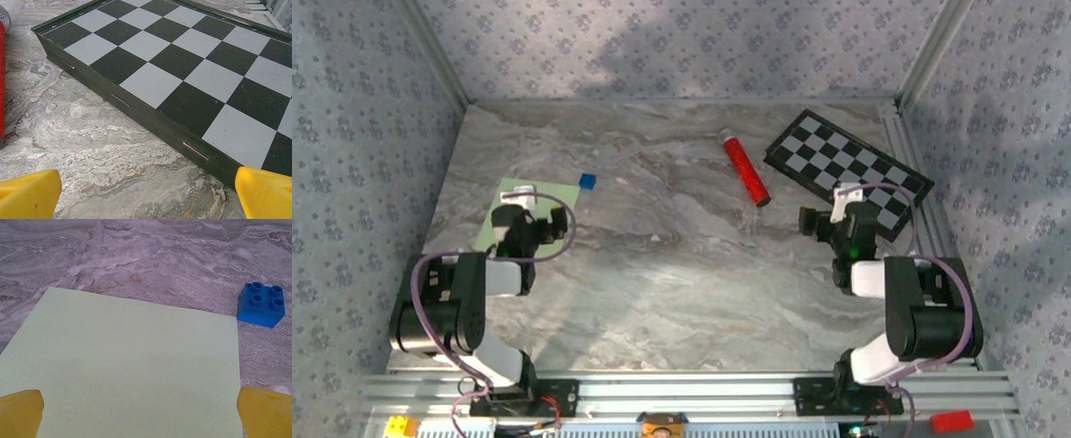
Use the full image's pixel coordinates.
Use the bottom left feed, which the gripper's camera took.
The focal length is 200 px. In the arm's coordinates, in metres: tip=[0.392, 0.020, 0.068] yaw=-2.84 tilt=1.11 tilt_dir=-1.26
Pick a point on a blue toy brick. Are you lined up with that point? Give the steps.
Blue toy brick: pixel (262, 303)
Going straight down, the gripper lands at: (139, 423)
Error right in the picture ≈ 0.107 m
Error up in the picture ≈ 0.088 m
Picture right, in the arm's axes = (cos(yaw), sin(yaw)) = (cos(-2.84), sin(-2.84)) = (-0.955, -0.297)
Picture up, in the arm's axes = (-sin(yaw), cos(yaw)) = (0.297, -0.955)
Move = error right × picture right + error up × picture up = 0.107 × (-0.955, -0.297) + 0.088 × (0.297, -0.955) = (-0.076, -0.116) m
Target = tip + move = (0.392, 0.020) + (-0.076, -0.116) = (0.316, -0.096) m
Distance to move = √((-0.076)² + (-0.116)²) = 0.139 m
Lined up (within 0.02 m)? 0.139 ≥ 0.02, so no
